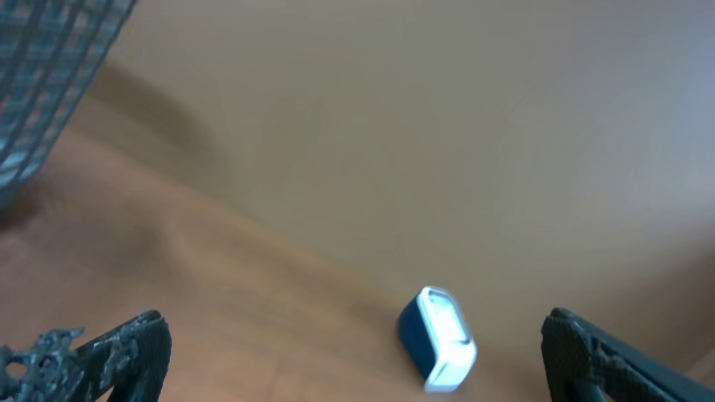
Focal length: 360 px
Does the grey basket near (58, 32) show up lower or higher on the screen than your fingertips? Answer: higher
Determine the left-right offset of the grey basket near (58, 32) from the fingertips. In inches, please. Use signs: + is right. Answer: -8.3
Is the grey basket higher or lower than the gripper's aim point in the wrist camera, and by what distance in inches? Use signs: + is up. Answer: 2.7
